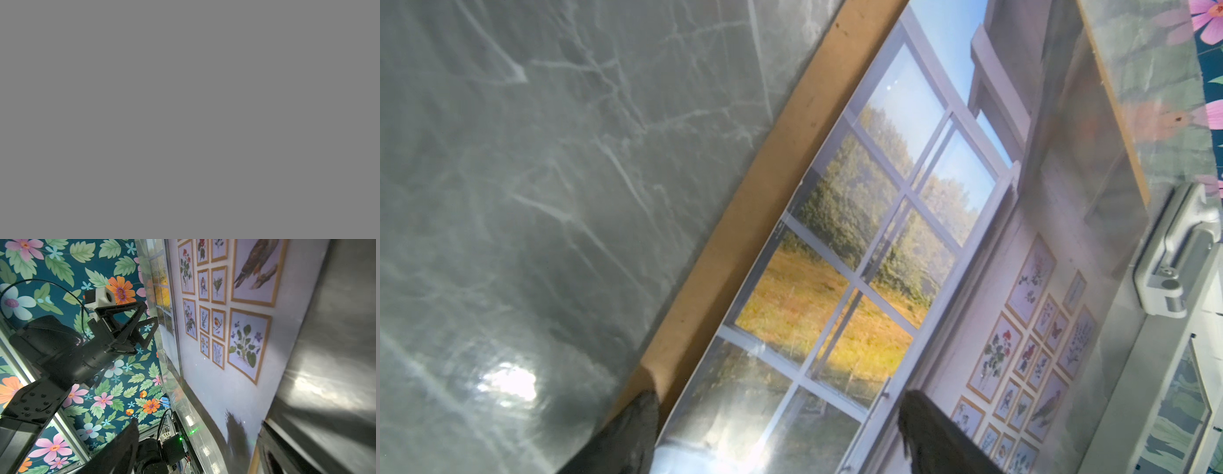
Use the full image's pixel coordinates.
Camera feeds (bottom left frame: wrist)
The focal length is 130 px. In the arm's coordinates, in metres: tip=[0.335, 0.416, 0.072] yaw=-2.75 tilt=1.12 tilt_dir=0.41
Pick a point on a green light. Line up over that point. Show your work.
Green light: pixel (181, 438)
Where the gripper would land: (247, 401)
Gap right in the picture ≈ -0.181 m
Gap up in the picture ≈ -0.310 m
Picture right, in the arm's axes = (cos(yaw), sin(yaw)) = (cos(-2.75), sin(-2.75)) = (-0.924, -0.382)
Picture up, in the arm's axes = (-sin(yaw), cos(yaw)) = (0.382, -0.924)
Move = gap right × picture right + gap up × picture up = -0.181 × (-0.924, -0.382) + (-0.310) × (0.382, -0.924) = (0.049, 0.356) m
New position = tip + move = (0.335, 0.416) + (0.049, 0.356) = (0.384, 0.772) m
Distance to move = √(0.049² + 0.356²) = 0.359 m
Lined up before the move (within 0.02 m)? 0.359 ≥ 0.02, so no
